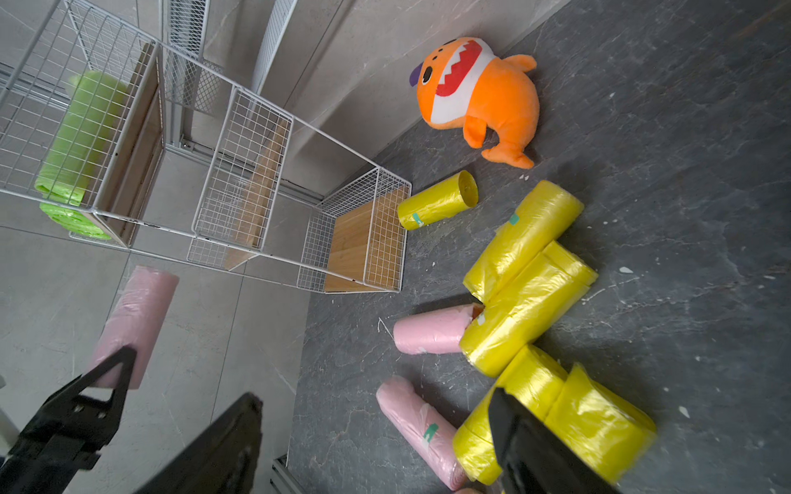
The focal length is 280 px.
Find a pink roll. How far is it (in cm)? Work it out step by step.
Position in the image: (413, 415)
Edge pixels: (411, 444), (443, 417)
Size in pixels = √((443 - 411)² + (444 - 417)²) = 42 px
Real size ≈ 5.0 cm
Distance from the camera = focal length · real size / size in pixels = 280 · 5.0 / 42 = 33.3 cm
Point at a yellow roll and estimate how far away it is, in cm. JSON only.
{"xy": [449, 198], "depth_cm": 39.5}
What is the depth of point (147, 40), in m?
0.310
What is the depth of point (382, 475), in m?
0.426
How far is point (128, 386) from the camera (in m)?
0.312
